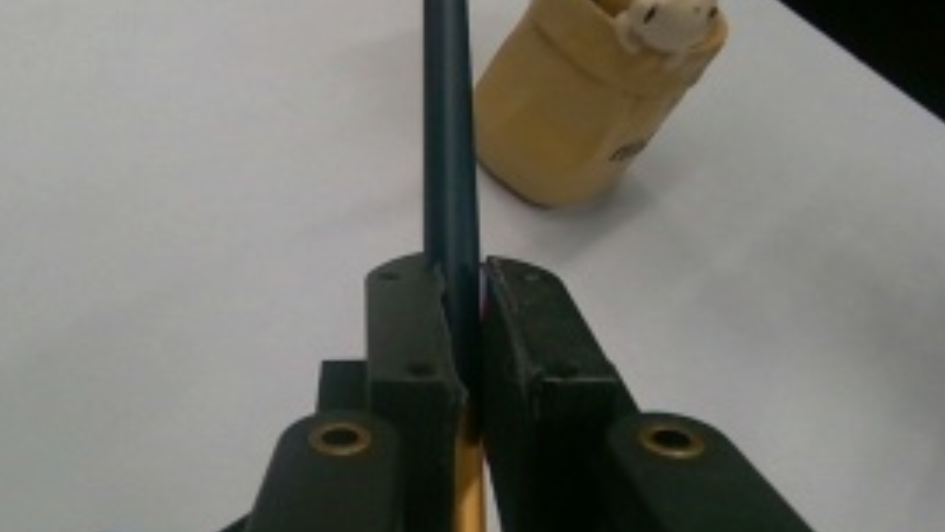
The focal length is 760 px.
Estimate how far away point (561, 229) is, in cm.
30.7
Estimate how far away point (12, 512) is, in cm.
18.0
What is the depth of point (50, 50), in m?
0.272
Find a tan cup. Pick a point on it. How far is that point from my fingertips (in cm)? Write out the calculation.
Where the fingertips would meet: at (448, 329), depth ≈ 11.2 cm
Tan cup: at (575, 96), depth ≈ 27.2 cm
Ahead = object depth - fingertip depth = 27.2 - 11.2 = 16.0 cm
Right of the fingertips ≈ 6.0 cm
Down from the fingertips ≈ -8.1 cm
Total distance = √(ahead² + right² + down²) = √(16.0² + 6.0² + (-8.1)²) = 18.9 cm
